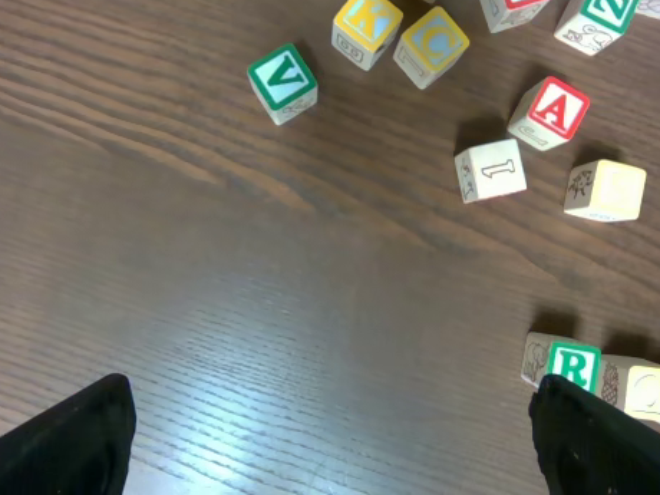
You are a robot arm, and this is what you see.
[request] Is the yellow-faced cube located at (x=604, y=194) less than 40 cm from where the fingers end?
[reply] yes
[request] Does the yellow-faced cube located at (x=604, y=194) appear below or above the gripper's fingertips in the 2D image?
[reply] above
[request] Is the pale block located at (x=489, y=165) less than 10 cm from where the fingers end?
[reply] no
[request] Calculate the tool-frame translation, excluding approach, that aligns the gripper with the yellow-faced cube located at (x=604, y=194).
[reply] 15.9 cm to the right and 2.3 cm down
